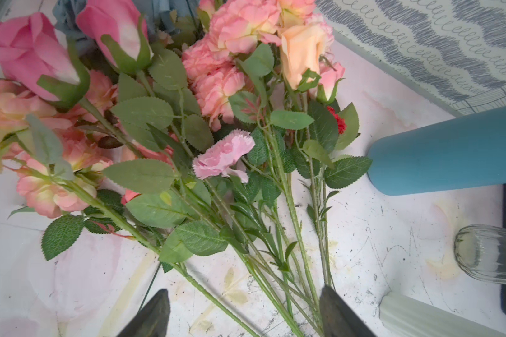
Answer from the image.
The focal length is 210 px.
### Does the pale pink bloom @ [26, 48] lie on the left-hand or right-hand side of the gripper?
left

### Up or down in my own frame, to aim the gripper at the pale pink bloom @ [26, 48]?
up

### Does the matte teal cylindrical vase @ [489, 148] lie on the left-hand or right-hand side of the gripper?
right

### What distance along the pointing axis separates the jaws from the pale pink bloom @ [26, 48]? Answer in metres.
0.098 m

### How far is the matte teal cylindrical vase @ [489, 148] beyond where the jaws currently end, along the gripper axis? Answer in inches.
6.2 in

